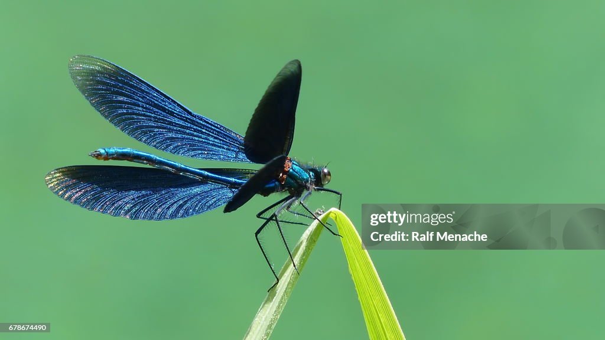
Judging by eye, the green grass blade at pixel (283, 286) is 15.8 cm from the camera.
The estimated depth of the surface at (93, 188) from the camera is 18.7 cm.
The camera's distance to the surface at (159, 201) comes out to 19.5 cm.
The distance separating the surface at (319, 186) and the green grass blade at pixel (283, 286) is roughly 4.4 cm.
